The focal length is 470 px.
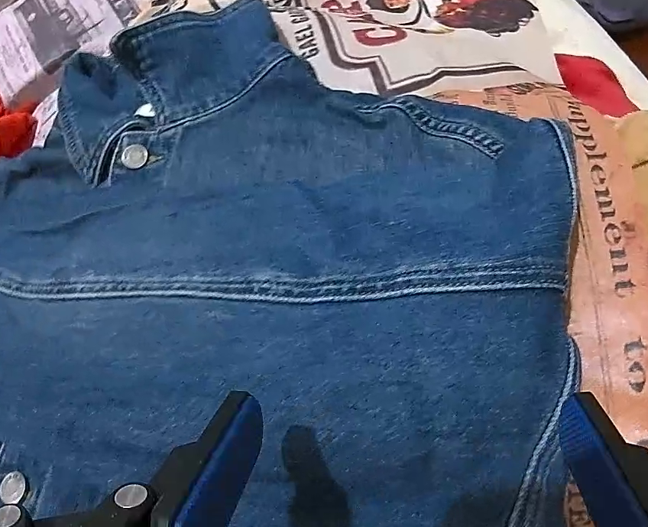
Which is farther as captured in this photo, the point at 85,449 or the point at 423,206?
the point at 423,206

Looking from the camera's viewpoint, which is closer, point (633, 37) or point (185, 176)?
point (185, 176)

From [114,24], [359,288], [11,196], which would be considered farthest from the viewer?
[114,24]

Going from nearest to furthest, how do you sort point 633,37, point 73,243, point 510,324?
point 510,324
point 73,243
point 633,37

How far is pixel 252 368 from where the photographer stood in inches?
7.03

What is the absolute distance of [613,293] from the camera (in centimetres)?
18.4

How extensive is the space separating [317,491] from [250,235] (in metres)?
0.125

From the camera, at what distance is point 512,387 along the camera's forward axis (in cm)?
15.4

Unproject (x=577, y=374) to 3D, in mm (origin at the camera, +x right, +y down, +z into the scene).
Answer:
(95, 42, 157)

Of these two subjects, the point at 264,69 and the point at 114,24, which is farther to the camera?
the point at 114,24

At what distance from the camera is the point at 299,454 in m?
0.153

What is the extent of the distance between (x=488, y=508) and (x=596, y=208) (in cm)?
15.7

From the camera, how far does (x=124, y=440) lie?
16.9cm

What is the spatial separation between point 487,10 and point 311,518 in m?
0.431

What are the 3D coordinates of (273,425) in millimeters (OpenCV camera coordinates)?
(-19, 57, 161)

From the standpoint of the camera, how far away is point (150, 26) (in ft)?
0.901

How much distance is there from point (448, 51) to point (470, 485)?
0.284 metres

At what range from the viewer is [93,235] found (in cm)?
25.4

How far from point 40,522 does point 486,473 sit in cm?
13.4

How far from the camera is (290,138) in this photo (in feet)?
0.877

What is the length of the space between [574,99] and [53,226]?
1.132 feet

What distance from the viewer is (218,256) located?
0.224 metres

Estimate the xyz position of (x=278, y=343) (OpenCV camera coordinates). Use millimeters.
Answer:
(-18, 31, 184)
